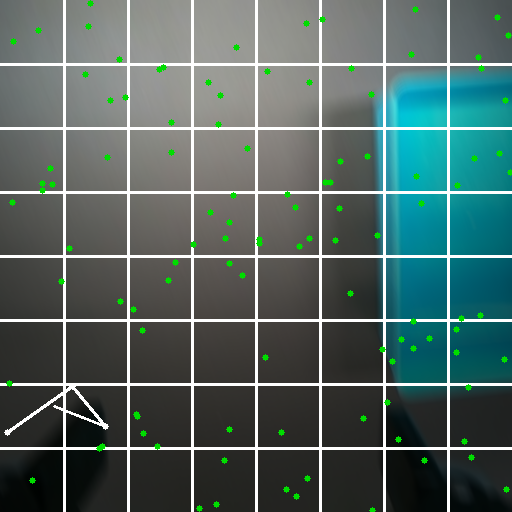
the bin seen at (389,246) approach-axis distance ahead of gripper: 34.1 cm
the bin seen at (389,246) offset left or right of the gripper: right 13.2 cm
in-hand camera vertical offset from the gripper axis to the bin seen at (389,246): up 2.1 cm
